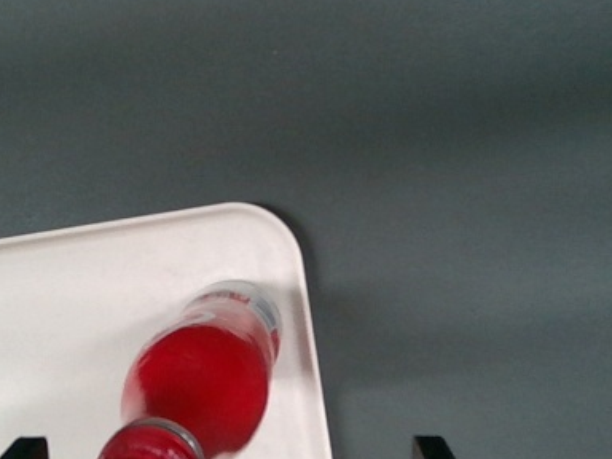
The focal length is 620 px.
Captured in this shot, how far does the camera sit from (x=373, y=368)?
12.93 inches

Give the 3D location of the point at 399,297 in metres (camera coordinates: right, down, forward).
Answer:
(0.048, 0.036, 0.326)

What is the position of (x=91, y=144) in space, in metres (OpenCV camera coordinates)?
(-0.113, -0.045, 0.316)

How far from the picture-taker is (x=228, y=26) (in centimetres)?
31.4

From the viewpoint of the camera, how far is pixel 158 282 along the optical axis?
320 millimetres

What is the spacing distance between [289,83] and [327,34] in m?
0.03

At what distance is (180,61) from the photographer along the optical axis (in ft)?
1.03

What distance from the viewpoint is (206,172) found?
318 millimetres

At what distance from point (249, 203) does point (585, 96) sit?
180 mm

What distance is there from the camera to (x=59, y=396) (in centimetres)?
32.3

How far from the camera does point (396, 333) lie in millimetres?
327

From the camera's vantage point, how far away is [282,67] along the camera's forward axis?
0.32m

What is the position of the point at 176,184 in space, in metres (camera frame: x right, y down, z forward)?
(-0.068, -0.024, 0.318)

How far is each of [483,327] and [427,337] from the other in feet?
0.10

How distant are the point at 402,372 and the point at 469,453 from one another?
0.189ft

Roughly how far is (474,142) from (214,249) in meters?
0.14

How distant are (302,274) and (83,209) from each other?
0.394 ft

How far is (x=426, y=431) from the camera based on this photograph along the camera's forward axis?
1.088 feet
